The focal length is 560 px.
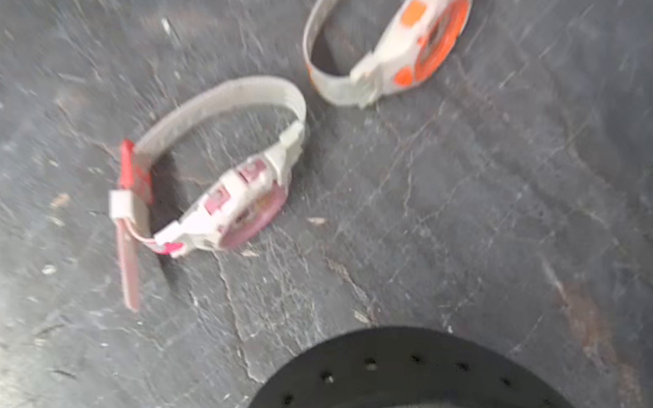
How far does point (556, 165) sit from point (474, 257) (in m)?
0.04

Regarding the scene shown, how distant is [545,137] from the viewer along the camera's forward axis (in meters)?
0.20

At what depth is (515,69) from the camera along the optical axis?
0.20m

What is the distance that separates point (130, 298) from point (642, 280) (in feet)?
0.55

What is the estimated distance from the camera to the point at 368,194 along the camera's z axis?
0.19 m

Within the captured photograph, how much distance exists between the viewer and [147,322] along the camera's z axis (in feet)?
0.58

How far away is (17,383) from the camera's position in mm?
168

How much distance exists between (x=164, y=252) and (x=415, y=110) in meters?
0.09

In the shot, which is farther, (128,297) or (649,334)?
(649,334)

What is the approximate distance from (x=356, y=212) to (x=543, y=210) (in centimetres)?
6.2

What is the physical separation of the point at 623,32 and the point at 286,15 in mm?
113

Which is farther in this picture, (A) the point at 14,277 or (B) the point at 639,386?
(B) the point at 639,386

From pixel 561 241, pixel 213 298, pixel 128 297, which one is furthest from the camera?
pixel 561 241

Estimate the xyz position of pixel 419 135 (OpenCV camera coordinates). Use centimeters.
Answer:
(2.9, -2.1, 19.6)

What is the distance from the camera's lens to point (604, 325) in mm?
200

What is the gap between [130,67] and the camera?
0.18 meters

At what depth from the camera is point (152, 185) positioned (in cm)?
17.9

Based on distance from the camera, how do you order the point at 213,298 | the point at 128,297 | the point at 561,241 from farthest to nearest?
the point at 561,241, the point at 213,298, the point at 128,297

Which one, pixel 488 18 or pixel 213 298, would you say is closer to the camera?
pixel 213 298

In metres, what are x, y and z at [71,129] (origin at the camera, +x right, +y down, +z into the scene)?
(-0.087, -0.024, 0.177)

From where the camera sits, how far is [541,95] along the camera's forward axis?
0.667 feet

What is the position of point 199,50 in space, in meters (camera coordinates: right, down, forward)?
(-0.044, -0.048, 0.186)

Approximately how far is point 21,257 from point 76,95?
0.05 m
